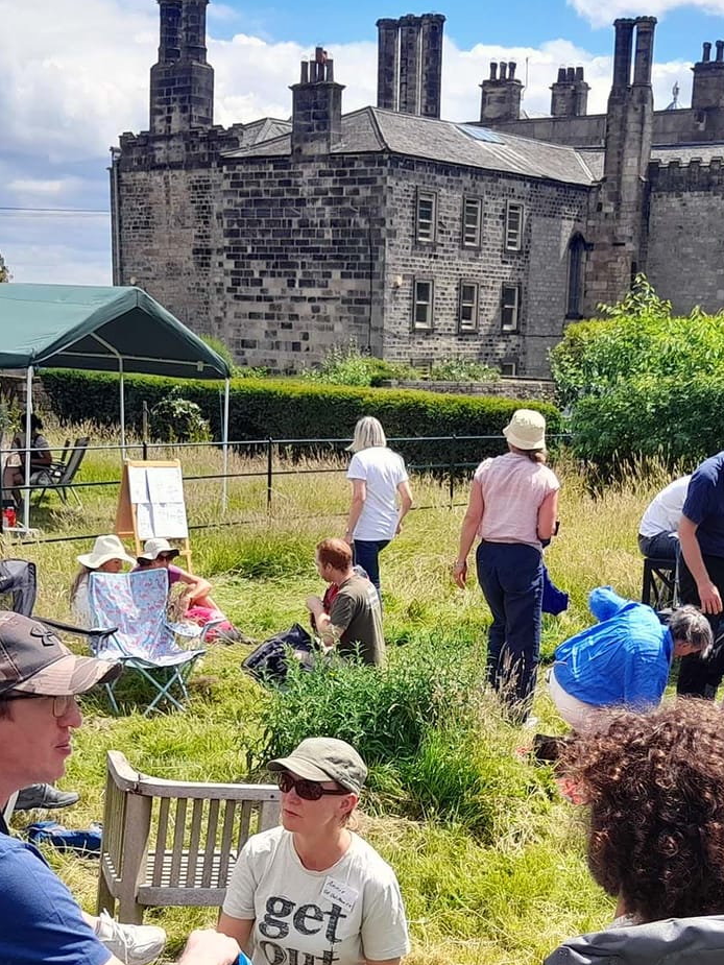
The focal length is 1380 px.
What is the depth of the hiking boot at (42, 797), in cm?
588.3
